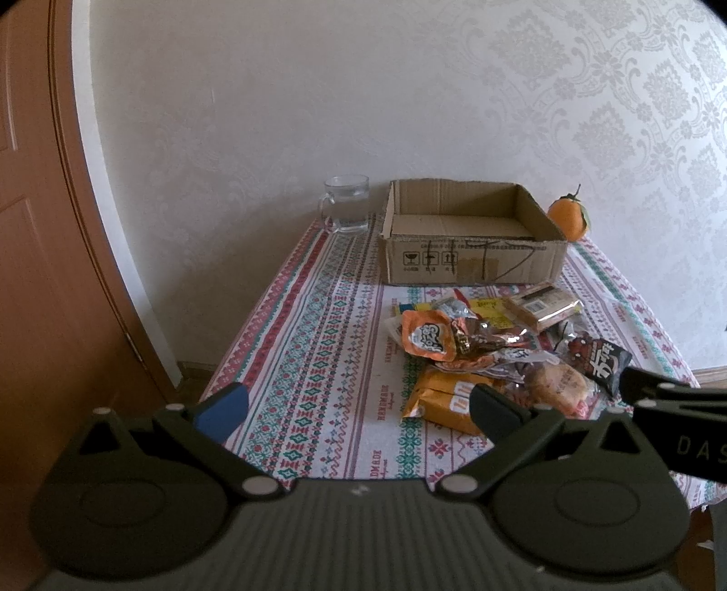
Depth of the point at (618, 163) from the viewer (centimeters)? 50.5 cm
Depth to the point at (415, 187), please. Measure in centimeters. 60.9 cm
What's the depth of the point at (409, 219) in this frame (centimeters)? 61.8 cm
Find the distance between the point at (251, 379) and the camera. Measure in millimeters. 332 mm
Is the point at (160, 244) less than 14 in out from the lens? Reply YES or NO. NO
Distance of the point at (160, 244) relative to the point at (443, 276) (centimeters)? 73.1 cm
